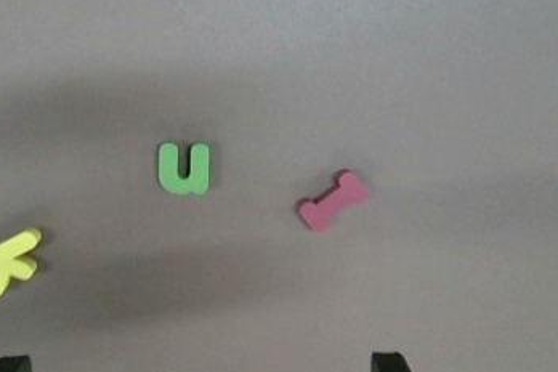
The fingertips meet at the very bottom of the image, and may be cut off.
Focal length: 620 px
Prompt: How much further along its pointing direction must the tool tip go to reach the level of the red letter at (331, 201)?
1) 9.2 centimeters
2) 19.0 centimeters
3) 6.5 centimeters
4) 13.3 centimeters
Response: 4

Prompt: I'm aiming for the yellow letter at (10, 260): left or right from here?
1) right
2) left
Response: 2

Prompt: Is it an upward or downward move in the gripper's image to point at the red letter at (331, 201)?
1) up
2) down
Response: 1

